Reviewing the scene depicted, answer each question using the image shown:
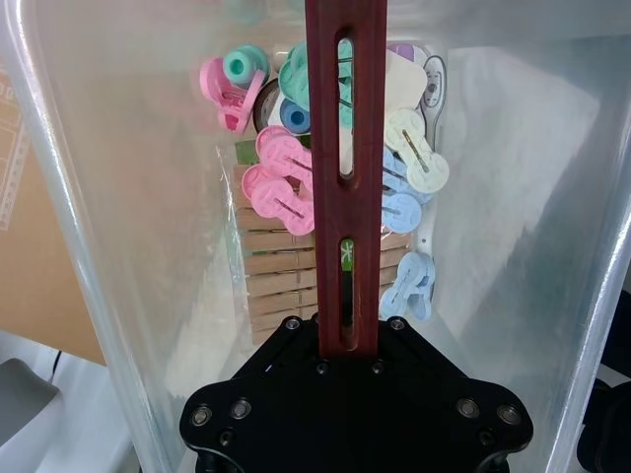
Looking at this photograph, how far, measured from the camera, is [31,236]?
44.3 cm

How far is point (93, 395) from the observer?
0.659 m

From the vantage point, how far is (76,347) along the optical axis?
48.8cm

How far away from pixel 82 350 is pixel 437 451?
0.518 metres

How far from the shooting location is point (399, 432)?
10.3 centimetres

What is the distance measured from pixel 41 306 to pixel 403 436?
513 millimetres

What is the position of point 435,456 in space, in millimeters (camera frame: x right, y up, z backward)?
(31, -56, -97)

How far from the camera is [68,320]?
18.75 inches

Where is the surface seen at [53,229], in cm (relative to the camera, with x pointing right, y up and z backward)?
(-30.0, 0.9, -44.2)

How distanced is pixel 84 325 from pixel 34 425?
147 millimetres

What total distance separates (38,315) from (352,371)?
499 millimetres

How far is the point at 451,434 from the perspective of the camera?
0.335 feet

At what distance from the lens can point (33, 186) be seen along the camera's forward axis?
427 millimetres

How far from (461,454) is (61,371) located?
0.733 m

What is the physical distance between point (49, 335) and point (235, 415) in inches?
19.27

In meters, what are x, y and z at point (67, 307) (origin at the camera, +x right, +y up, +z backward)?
(-0.302, -0.087, -0.471)

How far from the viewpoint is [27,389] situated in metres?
0.501

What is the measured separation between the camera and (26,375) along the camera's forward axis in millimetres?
516
